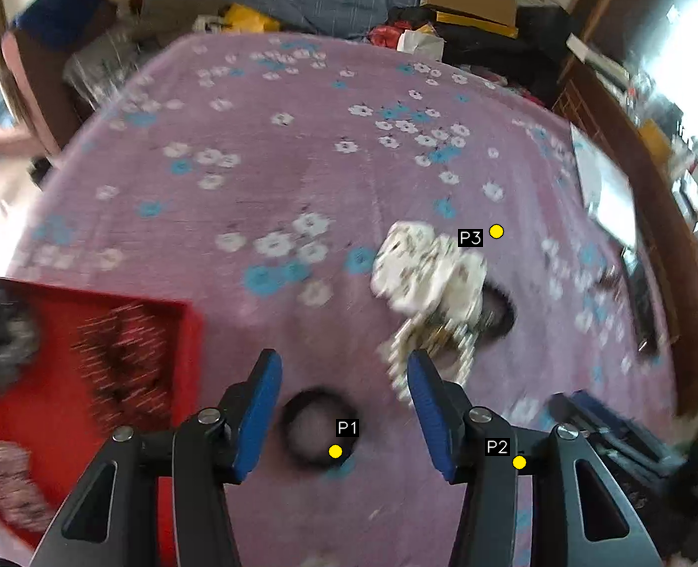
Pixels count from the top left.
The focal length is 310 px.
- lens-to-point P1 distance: 0.179 metres.
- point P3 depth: 0.276 metres.
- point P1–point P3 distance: 0.244 metres.
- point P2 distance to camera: 0.064 metres.
